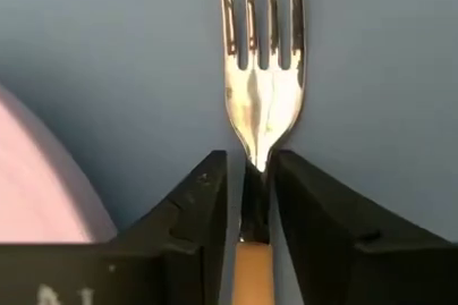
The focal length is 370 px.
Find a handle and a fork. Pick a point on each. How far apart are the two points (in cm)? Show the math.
Handle: at (251, 287), depth ≈ 10.9 cm
Fork: at (263, 89), depth ≈ 11.1 cm
Gap across the image ≈ 5.9 cm
Depth gap = 11.1 - 10.9 = 0.2 cm
Distance = √(gap across the image² + depth gap²) = √(5.9² + 0.2²) = 5.9 cm
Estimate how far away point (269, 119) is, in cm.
11.0
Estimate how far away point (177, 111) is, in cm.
12.4
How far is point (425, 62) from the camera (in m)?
0.099
